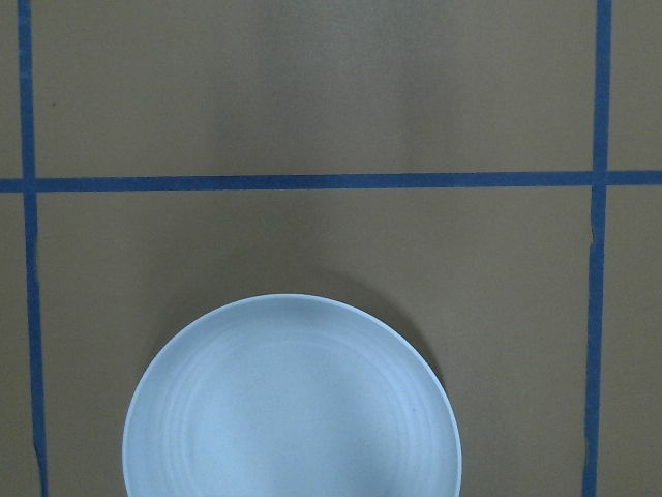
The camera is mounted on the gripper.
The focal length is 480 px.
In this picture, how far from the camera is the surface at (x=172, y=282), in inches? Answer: around 13.6 inches
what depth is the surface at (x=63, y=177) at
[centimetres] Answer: around 34.4 centimetres
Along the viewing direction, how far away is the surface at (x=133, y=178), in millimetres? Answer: around 342 millimetres
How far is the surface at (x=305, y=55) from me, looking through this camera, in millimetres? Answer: around 332 millimetres
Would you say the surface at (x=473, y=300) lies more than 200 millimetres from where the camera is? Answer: yes
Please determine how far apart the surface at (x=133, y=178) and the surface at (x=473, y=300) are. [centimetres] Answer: around 25.6 centimetres
